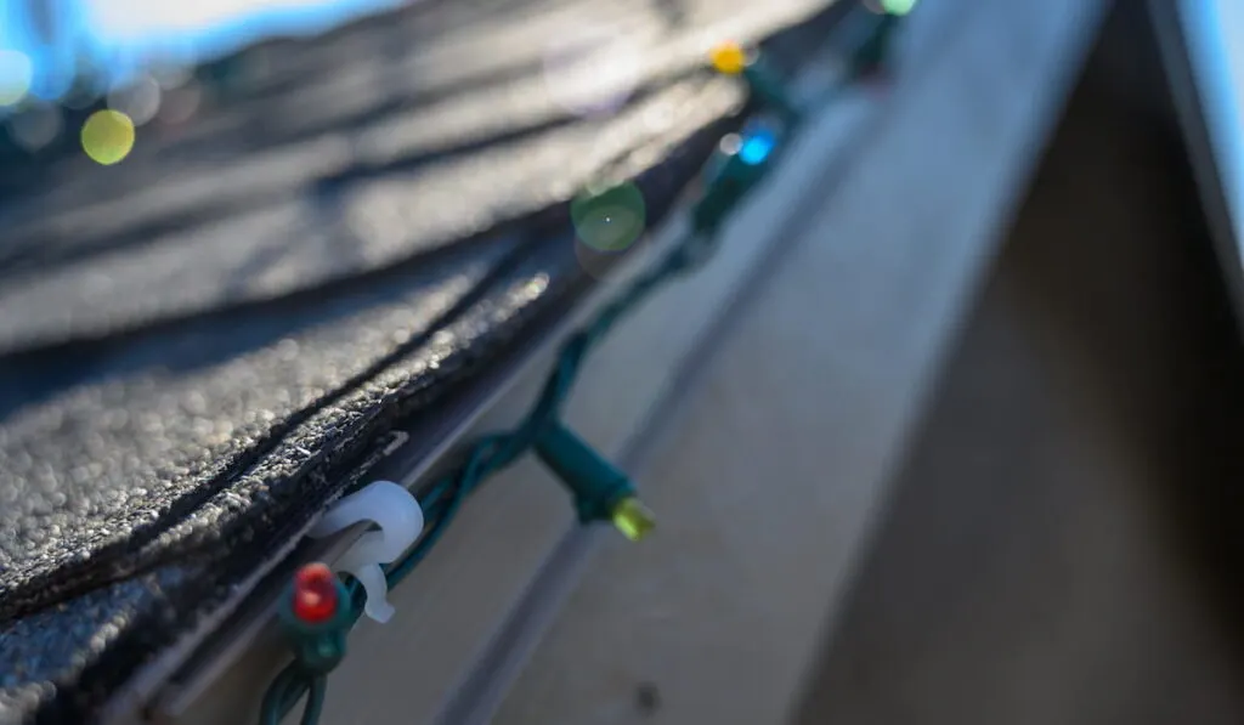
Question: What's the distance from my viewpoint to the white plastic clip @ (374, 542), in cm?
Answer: about 31.8 centimeters

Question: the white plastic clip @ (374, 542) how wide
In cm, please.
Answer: about 2.6 centimeters

